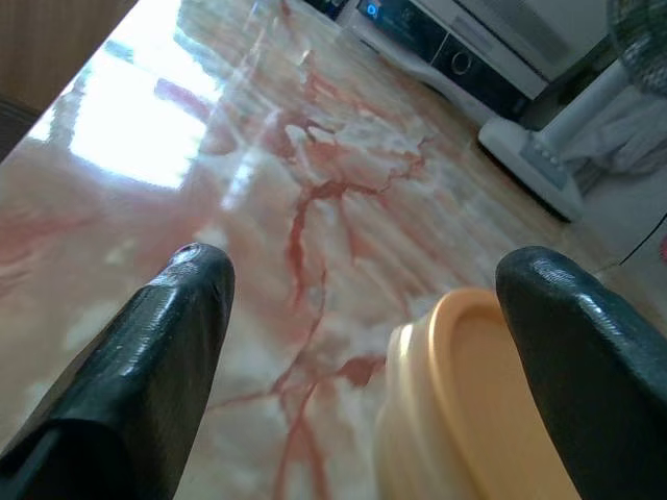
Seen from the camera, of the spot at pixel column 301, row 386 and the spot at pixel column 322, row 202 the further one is the spot at pixel column 322, row 202.
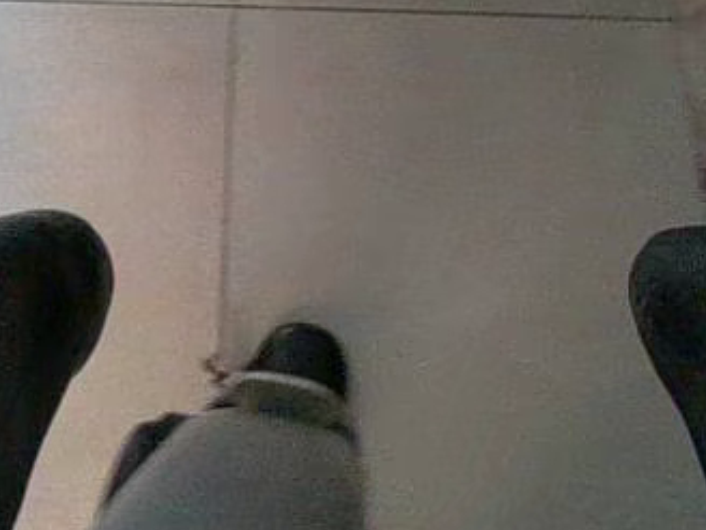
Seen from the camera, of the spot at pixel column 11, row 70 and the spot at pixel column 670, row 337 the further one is the spot at pixel column 11, row 70.
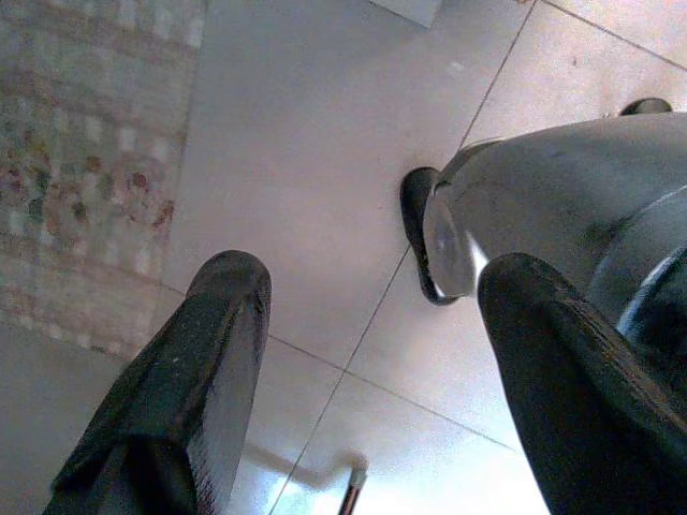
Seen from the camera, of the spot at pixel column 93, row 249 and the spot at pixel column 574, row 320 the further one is the spot at pixel column 93, row 249.
